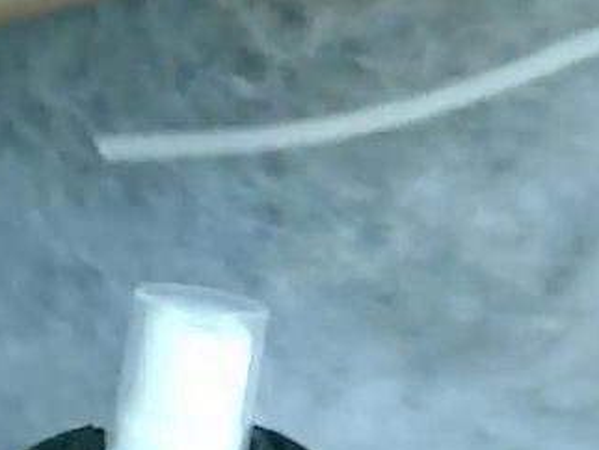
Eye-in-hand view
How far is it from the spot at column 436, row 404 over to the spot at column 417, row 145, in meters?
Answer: 0.042m
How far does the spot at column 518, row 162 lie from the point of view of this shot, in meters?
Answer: 0.131m
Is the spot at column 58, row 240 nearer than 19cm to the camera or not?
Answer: Yes
